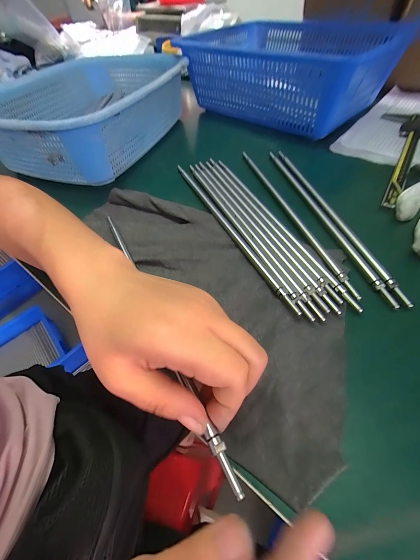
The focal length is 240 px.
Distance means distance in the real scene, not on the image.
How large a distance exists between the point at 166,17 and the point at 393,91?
2.190 ft

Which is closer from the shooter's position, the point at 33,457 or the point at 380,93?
the point at 33,457

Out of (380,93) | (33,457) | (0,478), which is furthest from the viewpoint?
(380,93)

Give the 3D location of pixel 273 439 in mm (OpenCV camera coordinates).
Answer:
(38, 96, 143)

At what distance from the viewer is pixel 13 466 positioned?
0.684 ft

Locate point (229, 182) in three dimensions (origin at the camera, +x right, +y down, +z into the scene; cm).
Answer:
(2.6, -12.7, 31.2)

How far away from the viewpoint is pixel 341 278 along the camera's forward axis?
0.209 metres

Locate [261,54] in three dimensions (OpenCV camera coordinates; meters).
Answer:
(0.070, -0.310, 0.327)

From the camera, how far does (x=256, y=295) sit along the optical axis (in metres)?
0.210

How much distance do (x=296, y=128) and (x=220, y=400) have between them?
0.438 metres

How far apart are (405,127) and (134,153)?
41.8 centimetres

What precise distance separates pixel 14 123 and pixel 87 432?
34.6 cm

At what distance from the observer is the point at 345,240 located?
0.236 metres

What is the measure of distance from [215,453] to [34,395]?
24.9cm

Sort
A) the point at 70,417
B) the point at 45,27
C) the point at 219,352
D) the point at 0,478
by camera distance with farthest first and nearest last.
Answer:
the point at 45,27 > the point at 70,417 > the point at 0,478 > the point at 219,352

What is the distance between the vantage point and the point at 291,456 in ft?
0.449

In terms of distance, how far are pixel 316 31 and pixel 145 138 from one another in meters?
0.409

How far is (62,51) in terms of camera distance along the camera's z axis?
751 mm

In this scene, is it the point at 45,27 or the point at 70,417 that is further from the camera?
the point at 45,27

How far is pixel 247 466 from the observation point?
0.136 m

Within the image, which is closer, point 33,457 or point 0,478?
point 0,478

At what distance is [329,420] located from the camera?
0.490 ft

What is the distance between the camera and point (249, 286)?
0.215 m
